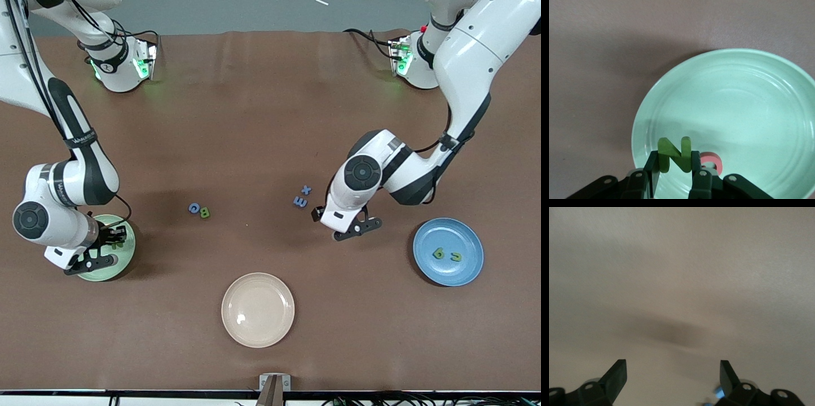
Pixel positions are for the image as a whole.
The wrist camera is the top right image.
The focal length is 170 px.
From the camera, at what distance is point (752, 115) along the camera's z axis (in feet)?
0.591

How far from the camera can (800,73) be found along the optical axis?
0.146 metres

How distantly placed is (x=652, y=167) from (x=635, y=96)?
8.5 cm

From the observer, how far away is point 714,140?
19.0 centimetres

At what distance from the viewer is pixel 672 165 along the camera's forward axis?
0.649 ft

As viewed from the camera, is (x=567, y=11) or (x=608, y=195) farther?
(x=567, y=11)

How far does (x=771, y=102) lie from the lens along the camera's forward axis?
174mm

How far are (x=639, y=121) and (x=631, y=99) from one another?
0.115 ft

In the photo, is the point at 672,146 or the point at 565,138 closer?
the point at 672,146

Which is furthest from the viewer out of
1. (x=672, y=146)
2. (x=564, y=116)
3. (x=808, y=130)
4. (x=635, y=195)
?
(x=564, y=116)

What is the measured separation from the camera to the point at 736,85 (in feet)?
0.566

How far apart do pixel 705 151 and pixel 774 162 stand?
0.263ft

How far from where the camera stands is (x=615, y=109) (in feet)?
0.633

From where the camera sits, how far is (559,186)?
22.7 centimetres

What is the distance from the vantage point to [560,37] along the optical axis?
177 mm

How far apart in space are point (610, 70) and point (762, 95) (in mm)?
161

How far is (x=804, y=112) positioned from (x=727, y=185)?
0.407 ft

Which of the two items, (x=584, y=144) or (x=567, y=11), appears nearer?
(x=567, y=11)

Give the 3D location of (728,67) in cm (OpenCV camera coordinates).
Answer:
(4.6, -3.1, 16.5)

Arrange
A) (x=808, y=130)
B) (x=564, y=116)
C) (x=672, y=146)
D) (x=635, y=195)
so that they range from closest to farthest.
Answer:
1. (x=635, y=195)
2. (x=672, y=146)
3. (x=808, y=130)
4. (x=564, y=116)

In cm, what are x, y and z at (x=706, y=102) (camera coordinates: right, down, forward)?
(2.5, 0.3, 17.9)

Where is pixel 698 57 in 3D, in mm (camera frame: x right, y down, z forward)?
(14, -36, 145)
